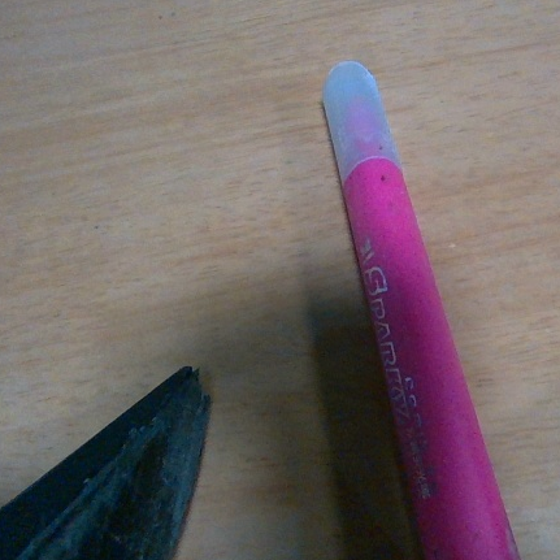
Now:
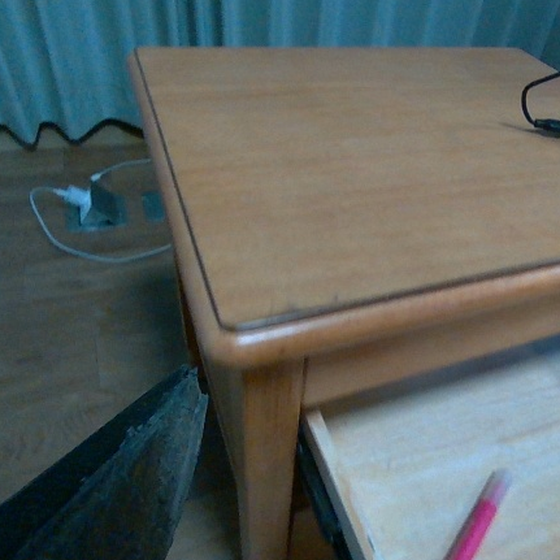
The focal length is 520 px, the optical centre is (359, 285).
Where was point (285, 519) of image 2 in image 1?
out of view
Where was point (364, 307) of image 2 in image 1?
out of view
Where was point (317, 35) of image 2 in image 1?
out of view
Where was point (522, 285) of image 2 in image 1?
out of view
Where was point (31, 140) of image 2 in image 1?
out of view
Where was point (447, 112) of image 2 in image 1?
out of view
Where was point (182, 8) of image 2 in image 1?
out of view
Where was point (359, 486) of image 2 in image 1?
out of view
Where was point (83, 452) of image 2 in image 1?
on the gripper
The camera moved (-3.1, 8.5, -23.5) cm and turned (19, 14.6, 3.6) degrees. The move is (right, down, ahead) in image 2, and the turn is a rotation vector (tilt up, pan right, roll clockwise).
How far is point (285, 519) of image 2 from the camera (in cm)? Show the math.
Same point in image 1: out of view, so can't triangulate
Estimated depth ≈ 43.7 cm
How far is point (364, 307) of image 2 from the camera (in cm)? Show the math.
Same point in image 1: out of view, so can't triangulate
Estimated depth ≈ 28.9 cm
